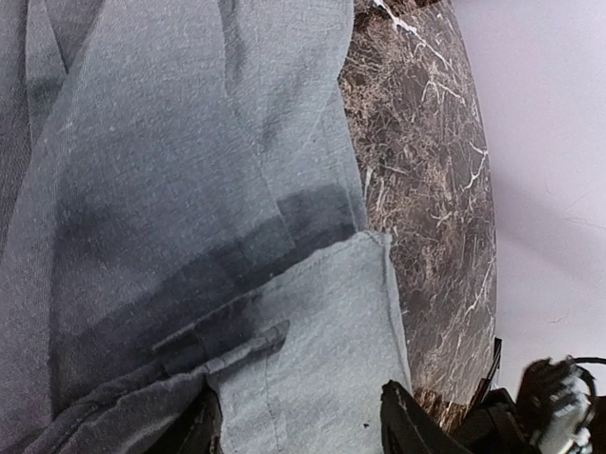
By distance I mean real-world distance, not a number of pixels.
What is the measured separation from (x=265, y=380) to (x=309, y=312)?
0.04 meters

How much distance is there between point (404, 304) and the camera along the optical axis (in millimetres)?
241

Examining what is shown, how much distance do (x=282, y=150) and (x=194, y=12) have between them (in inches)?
2.94

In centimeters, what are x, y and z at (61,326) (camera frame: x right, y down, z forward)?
(-7.9, 3.3, 8.4)

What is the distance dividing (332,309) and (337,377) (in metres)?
0.04

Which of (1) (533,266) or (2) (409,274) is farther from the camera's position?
(1) (533,266)

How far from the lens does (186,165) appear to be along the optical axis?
0.12 meters

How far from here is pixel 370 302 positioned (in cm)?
18.5

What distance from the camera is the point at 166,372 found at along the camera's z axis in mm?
104

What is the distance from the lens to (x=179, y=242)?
0.12 meters

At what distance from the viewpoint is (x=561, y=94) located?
404 millimetres

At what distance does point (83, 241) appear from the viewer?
0.09 m

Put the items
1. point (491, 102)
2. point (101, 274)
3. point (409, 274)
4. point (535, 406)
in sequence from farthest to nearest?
point (491, 102) → point (409, 274) → point (535, 406) → point (101, 274)

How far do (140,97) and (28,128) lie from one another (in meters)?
0.04

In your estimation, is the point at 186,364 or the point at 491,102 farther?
the point at 491,102

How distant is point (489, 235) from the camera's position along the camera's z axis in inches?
17.83

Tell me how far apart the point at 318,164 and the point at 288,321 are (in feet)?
0.27

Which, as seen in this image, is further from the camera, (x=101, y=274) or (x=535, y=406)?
(x=535, y=406)

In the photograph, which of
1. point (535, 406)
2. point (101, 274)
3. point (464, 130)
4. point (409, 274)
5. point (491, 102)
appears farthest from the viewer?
point (491, 102)

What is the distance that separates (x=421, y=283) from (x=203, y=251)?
20.2 cm

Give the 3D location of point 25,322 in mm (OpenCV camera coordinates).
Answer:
(-88, 30, 74)

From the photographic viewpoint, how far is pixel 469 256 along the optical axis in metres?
0.37

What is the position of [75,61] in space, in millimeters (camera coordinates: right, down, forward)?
(-79, -58, 84)
